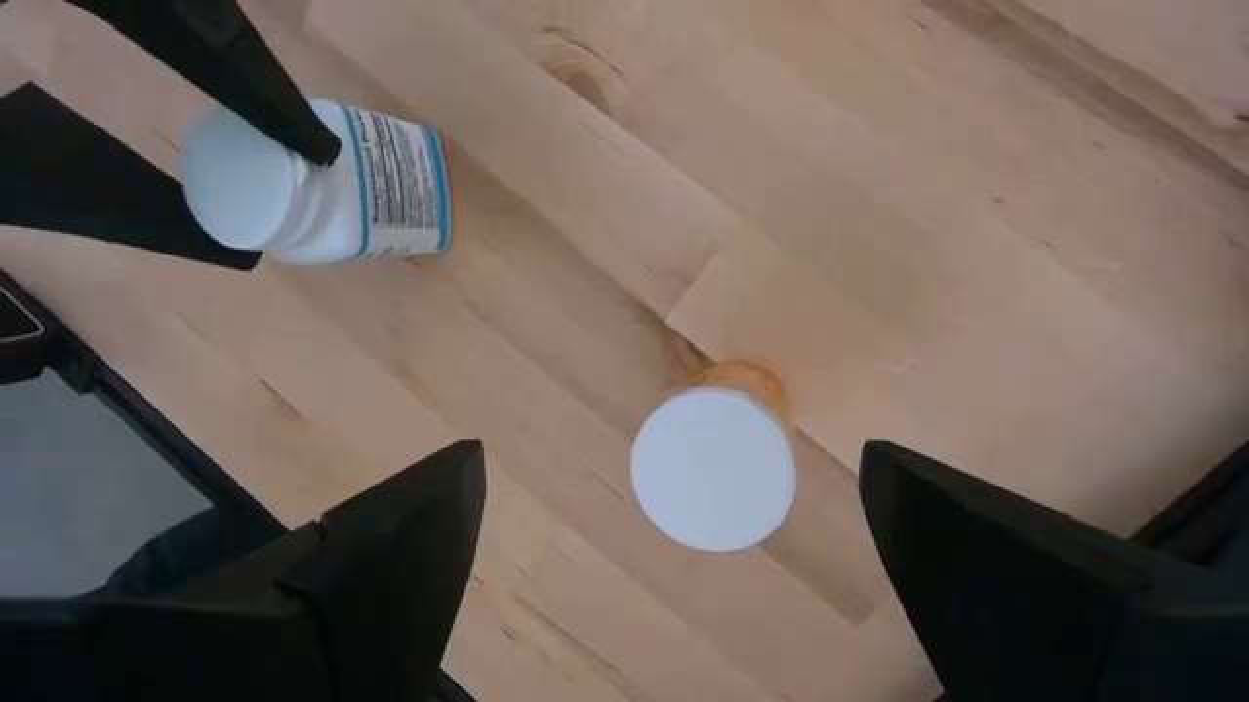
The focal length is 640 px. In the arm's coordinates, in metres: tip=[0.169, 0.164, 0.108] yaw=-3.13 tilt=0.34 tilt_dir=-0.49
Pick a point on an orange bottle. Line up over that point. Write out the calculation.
Orange bottle: at (717, 465)
Spot straight below the gripper: (730, 380)
Offset right in the image ≈ -0.001 m
Offset up in the image ≈ -0.022 m
Image right, in the arm's axes = (cos(yaw), sin(yaw)) = (cos(-3.13), sin(-3.13)) = (-1.000, -0.012)
Image up, in the arm's axes = (-sin(yaw), cos(yaw)) = (0.012, -1.000)
Move = offset right · image right + offset up · image up = -0.001 · (-1.000, -0.012) + (-0.022) · (0.012, -1.000) = (0.001, 0.022) m
New position = tip + move = (0.169, 0.164) + (0.001, 0.022) = (0.170, 0.186) m
Length of the move = √(0.001² + 0.022²) = 0.022 m
Lined up before moving (within 0.02 m)? 0.022 ≥ 0.02, so no
